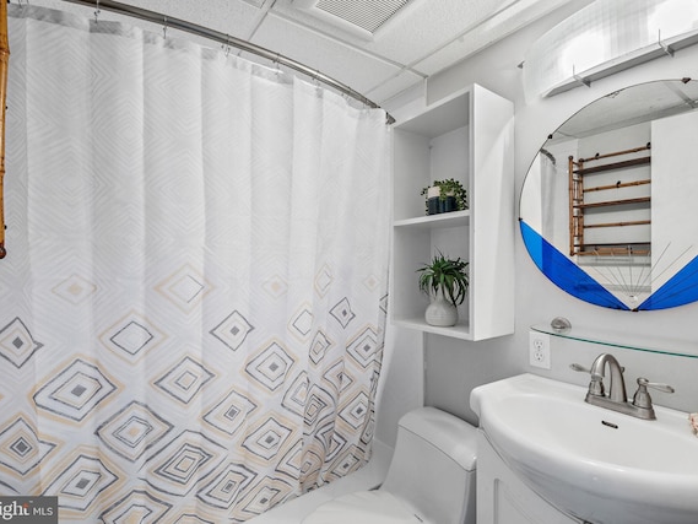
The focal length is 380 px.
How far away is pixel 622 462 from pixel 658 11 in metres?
1.14

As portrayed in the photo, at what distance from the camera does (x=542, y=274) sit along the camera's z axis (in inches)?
49.9

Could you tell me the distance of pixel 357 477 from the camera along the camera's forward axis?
5.76 ft

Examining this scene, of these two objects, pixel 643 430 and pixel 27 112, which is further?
pixel 27 112

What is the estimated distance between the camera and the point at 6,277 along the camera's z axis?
107 centimetres

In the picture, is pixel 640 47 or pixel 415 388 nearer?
pixel 640 47

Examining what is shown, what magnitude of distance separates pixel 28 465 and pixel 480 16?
2.00 m

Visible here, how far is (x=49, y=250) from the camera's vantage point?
111 centimetres

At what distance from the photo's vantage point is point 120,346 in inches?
47.3

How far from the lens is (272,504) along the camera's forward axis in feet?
5.03

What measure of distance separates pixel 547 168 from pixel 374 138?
794 millimetres

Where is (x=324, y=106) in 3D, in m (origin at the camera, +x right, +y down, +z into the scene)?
(-0.10, -0.65, 1.58)

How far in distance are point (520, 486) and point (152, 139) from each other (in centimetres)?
147

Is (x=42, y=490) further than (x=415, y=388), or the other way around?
(x=415, y=388)

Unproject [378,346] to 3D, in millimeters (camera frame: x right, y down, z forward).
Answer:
(146, 411, 1816)

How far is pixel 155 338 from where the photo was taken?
1254 millimetres

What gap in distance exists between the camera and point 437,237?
172 cm

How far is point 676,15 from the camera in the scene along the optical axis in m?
0.91

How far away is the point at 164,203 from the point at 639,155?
1.45 meters

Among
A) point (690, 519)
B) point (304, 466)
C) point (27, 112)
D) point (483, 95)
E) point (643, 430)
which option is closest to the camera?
point (690, 519)

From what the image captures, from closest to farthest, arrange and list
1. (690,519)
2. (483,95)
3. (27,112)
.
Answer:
(690,519), (27,112), (483,95)

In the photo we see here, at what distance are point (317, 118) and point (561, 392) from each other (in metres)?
1.34

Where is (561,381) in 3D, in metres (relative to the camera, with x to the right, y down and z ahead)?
(0.70, 0.39, 1.20)
